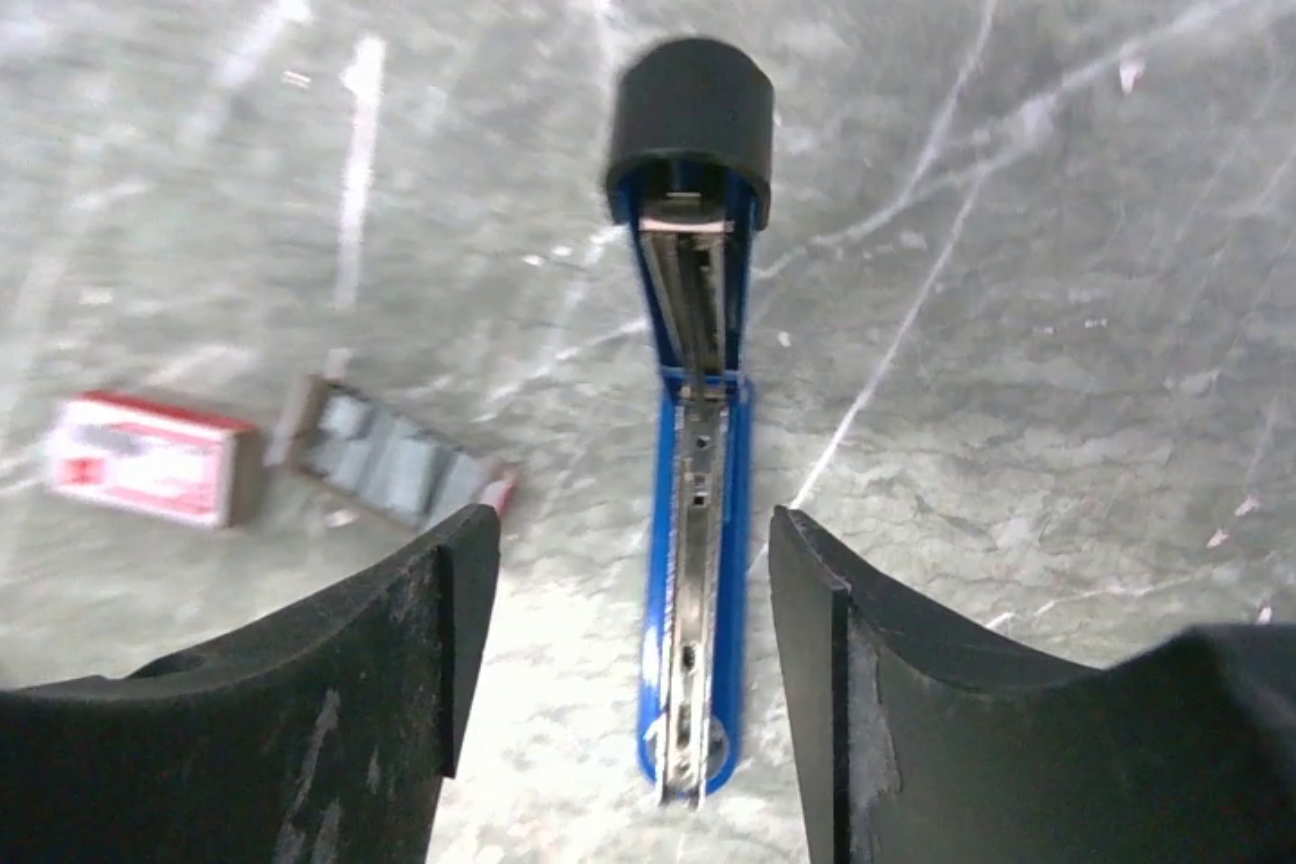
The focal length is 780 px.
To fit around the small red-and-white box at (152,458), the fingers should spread 4.1 cm.
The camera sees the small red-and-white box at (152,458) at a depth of 28.5 cm.
